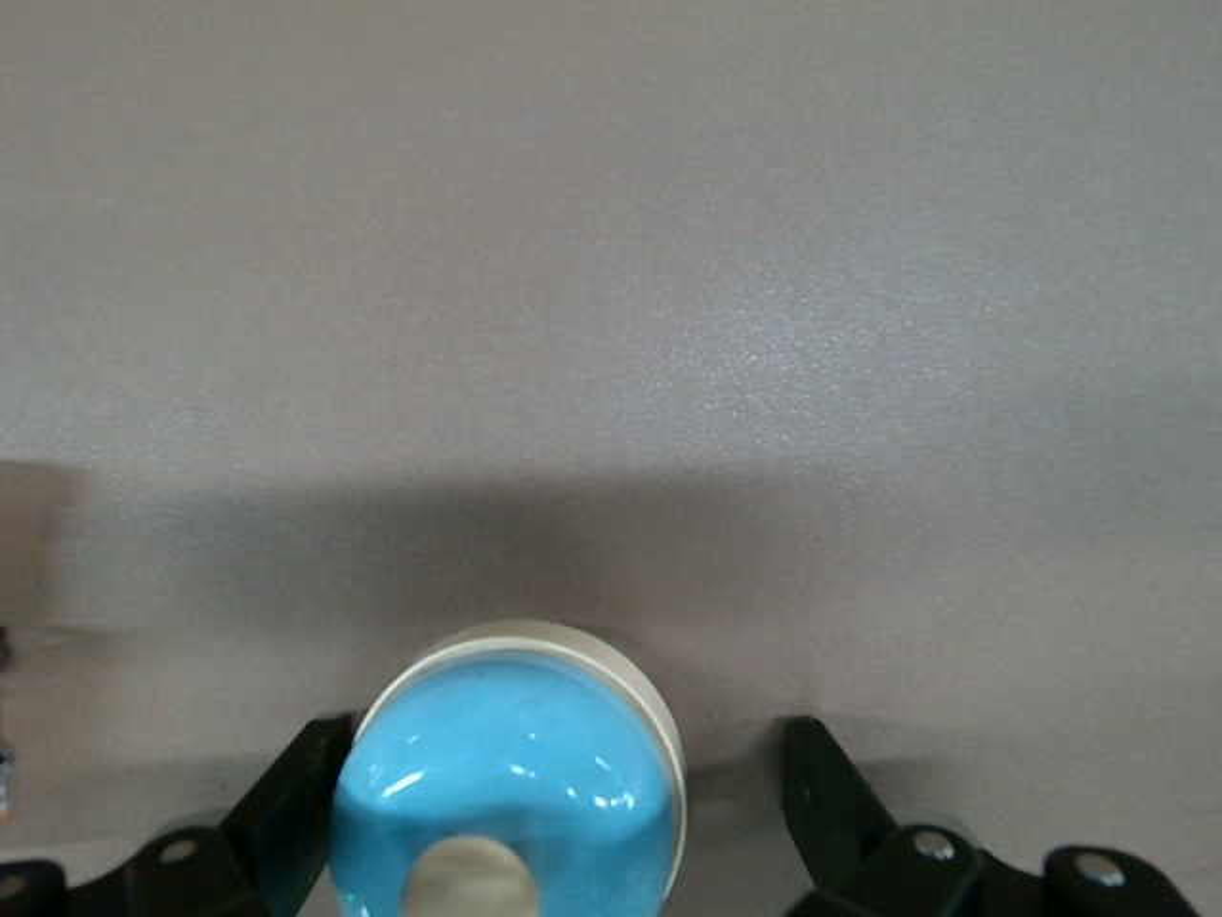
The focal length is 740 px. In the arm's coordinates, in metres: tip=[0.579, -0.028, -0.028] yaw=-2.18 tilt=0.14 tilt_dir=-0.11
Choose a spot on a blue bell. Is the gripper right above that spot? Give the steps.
Blue bell: at (505, 782)
Spot straight below the gripper: (566, 730)
Gap right in the image ≈ -0.004 m
Gap up in the image ≈ 0.009 m (as if seen from straight overhead; perspective puts the point's pixel below the landing spot)
Image right, in the arm's axes = (cos(yaw), sin(yaw)) = (cos(-2.18), sin(-2.18)) = (-0.572, -0.820)
Image up, in the arm's axes = (-sin(yaw), cos(yaw)) = (0.820, -0.572)
Move = gap right × image right + gap up × image up = -0.004 × (-0.572, -0.820) + 0.009 × (0.820, -0.572) = (0.010, -0.002) m
Target = tip + move = (0.579, -0.028) + (0.010, -0.002) = (0.589, -0.030) m
Length of the move = √(0.010² + (-0.002)²) = 0.010 m
Lined up (within 0.02 m)? 0.010 < 0.02, so yes
